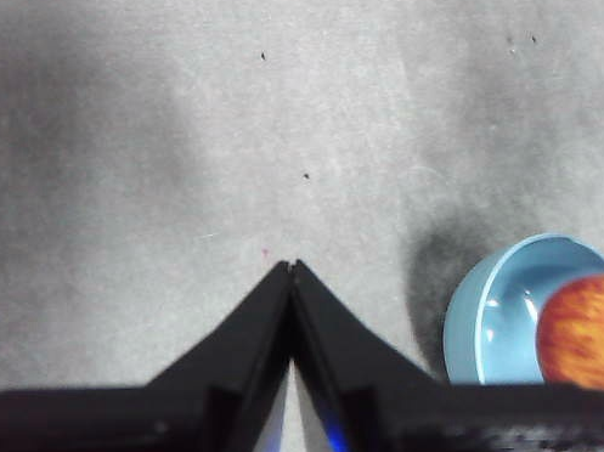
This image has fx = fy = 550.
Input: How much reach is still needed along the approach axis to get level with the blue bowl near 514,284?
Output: approx. 18.4 cm
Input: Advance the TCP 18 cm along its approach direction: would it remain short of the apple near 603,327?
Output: no
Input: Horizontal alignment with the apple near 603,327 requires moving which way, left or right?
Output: right
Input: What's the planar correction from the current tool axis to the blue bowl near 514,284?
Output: 13.5 cm to the right and 11.3 cm down
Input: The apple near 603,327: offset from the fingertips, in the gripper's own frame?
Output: 12.6 cm to the right, 6.8 cm down and 8.2 cm forward
